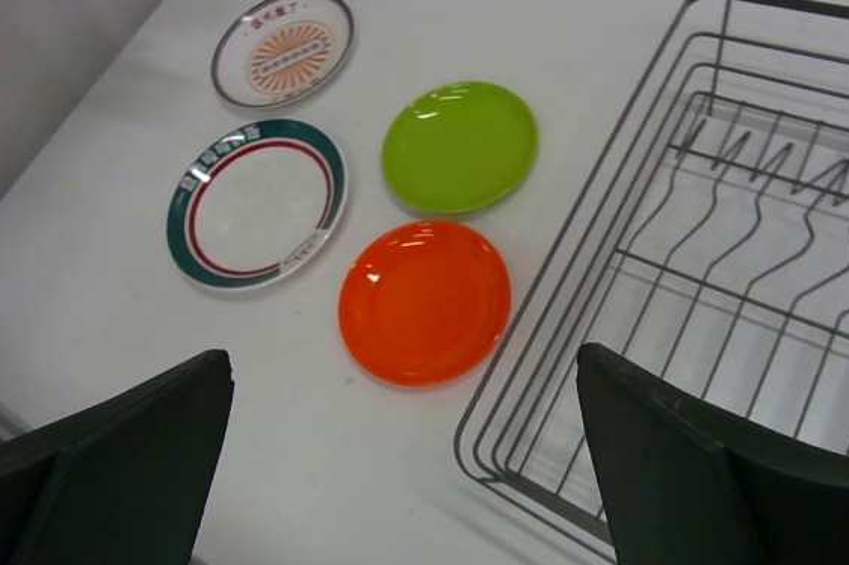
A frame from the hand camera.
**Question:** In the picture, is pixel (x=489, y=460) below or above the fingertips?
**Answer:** below

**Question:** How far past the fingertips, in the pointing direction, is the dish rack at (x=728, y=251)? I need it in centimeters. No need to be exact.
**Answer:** 23 cm

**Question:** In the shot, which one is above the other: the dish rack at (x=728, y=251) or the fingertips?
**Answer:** the dish rack at (x=728, y=251)

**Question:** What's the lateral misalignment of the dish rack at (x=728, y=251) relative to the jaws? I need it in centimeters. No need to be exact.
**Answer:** right 24 cm

